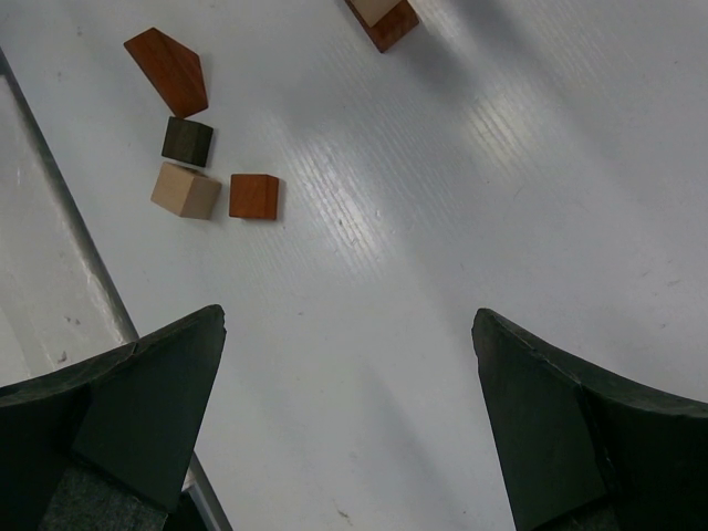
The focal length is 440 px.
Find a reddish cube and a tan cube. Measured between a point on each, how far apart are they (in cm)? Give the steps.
Reddish cube: pixel (254, 196), depth ≈ 29.1 cm
Tan cube: pixel (185, 190), depth ≈ 29.2 cm
Difference across the image ≈ 4.8 cm
Depth difference = 29.2 − 29.1 = 0.1 cm
Straight-line distance = √(difference across the image² + depth difference²) = √(4.8² + 0.1²) = 4.8 cm
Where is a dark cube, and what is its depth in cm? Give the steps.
Position in the image: (187, 141)
Edges: (165, 137), (210, 147)
Size in pixels = √((210 − 165)² + (147 − 137)²) = 46 px
Real size ≈ 3.3 cm
Distance = focal length × real size / size in pixels = 440 × 3.3 / 46 = 31.6 cm
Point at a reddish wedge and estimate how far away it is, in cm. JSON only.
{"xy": [168, 71], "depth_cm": 30.3}
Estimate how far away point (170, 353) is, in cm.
10.9
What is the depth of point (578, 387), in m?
0.080
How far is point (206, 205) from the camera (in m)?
0.312
